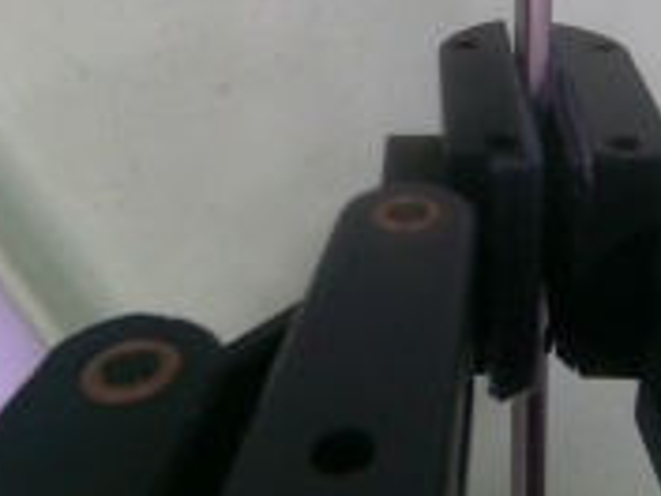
Between the spot at pixel (377,24) and the spot at pixel (31,400), the object deeper in the scene is the spot at pixel (377,24).
Relative to the camera, the spot at pixel (441,355) sits at a depth of 63 mm.
Of the spot at pixel (80,103) and the spot at pixel (197,418), the lower depth value goes to the spot at pixel (197,418).
From the viewpoint of this photo, the spot at pixel (610,422) is 136 mm away.
The estimated depth of the spot at pixel (339,13) from the camera is 128 mm.
A string stretched from the spot at pixel (441,355) to the spot at pixel (377,24) would measure 79 mm.
The segment joining the spot at pixel (610,422) and the spot at pixel (197,418) has a length of 94 mm.
